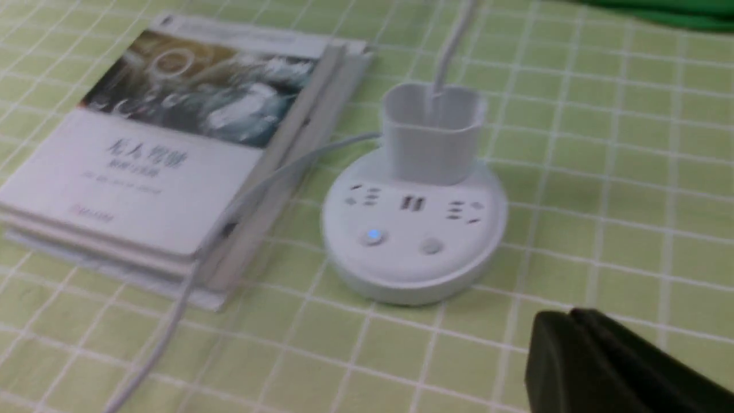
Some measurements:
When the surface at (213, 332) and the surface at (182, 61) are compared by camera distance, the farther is the surface at (182, 61).
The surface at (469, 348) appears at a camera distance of 0.350 m.
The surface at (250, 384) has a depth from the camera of 0.343 m.
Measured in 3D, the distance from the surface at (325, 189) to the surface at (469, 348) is 0.172 m.
